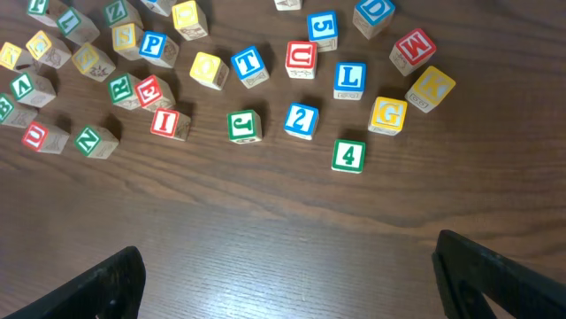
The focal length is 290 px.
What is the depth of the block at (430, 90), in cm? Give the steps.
Physical size ≈ 3.0 cm
Edge pixels: (417, 79), (441, 99)
Size in pixels = √((441 − 417)² + (99 − 79)²) = 31 px
Depth = focal length × physical size ÷ size in pixels = 290 × 3.0 ÷ 31 = 28.1 cm
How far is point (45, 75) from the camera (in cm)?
39.4
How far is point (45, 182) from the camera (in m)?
0.379
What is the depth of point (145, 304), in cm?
34.0
